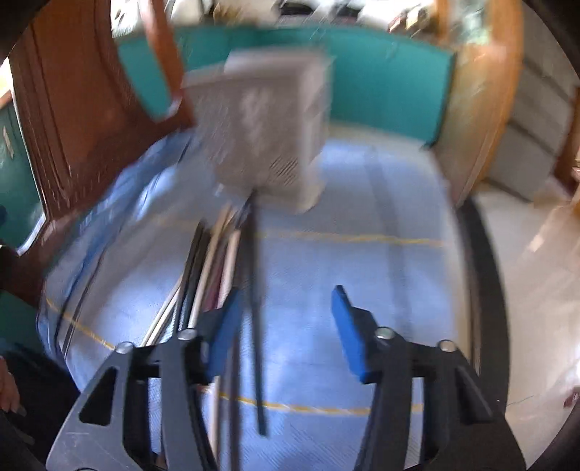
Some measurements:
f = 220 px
distance from camera to the point at (291, 333) in cm? A rough figure will do. Return JSON. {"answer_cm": 16}
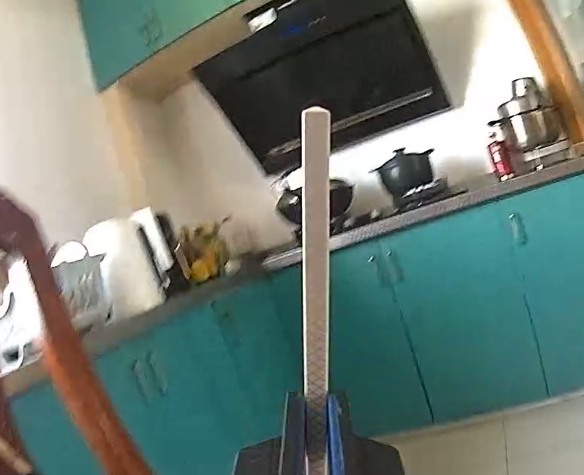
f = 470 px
distance from camera to the point at (183, 432) in cm? A rough figure will do. Return JSON. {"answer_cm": 104}
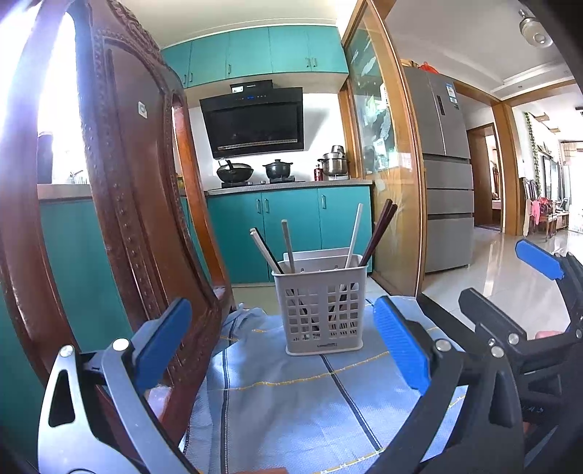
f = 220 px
distance from camera to the point at (296, 140) in cm? A rough figure will do. Return JSON. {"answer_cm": 199}
